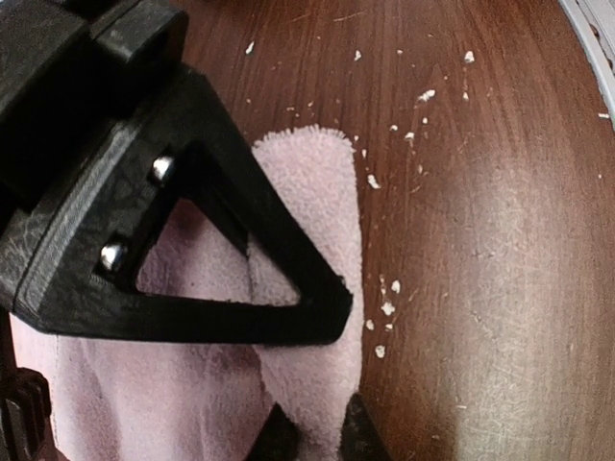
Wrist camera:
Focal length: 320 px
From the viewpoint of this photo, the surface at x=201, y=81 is 0.061 metres away.
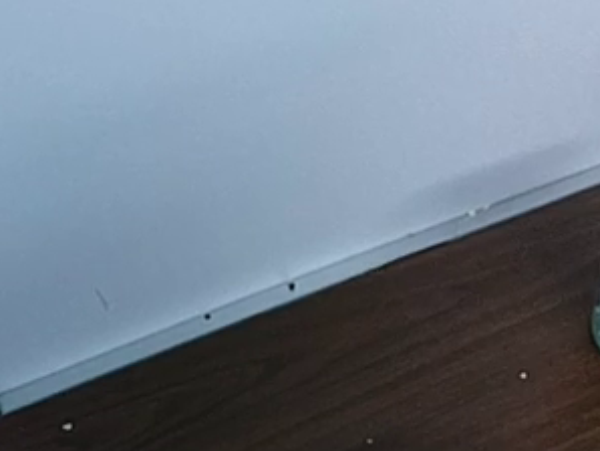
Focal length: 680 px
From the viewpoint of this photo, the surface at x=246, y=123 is 0.439 metres away.
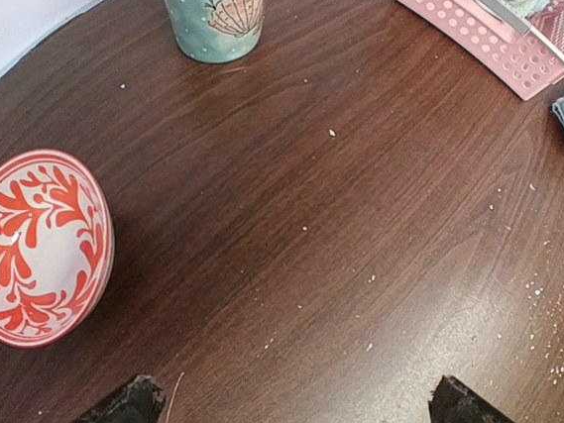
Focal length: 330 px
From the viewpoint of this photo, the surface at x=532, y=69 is 0.268 metres away.
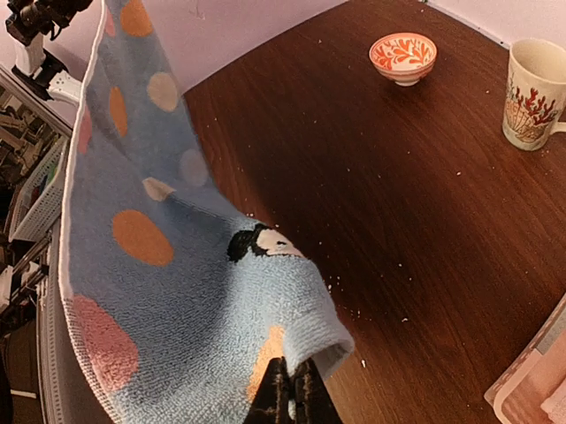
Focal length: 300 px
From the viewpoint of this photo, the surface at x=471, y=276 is 0.298 metres away.
